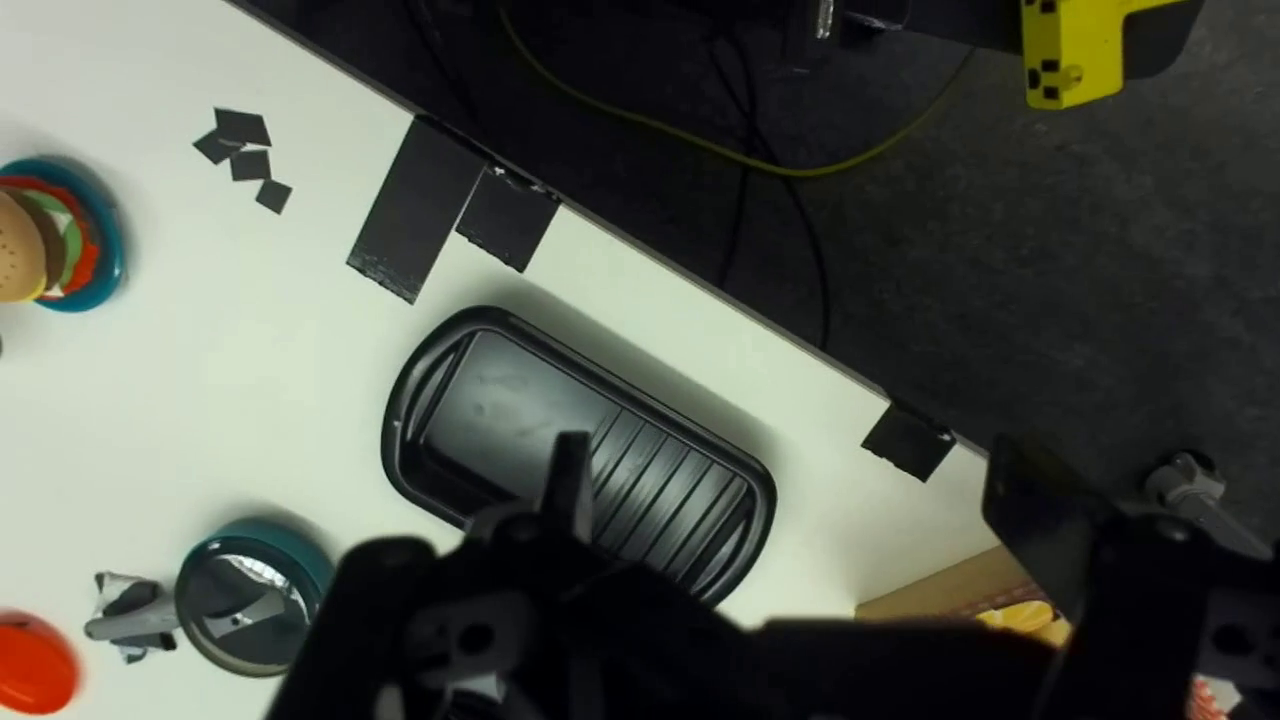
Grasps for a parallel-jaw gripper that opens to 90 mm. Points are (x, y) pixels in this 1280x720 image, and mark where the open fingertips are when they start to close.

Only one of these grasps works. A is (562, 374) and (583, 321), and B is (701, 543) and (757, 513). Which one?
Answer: A

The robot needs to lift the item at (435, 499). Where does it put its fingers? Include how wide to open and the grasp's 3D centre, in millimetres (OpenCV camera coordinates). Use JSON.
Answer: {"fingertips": [[578, 388], [634, 350]], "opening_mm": 45, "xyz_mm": [-24, 6, 471]}

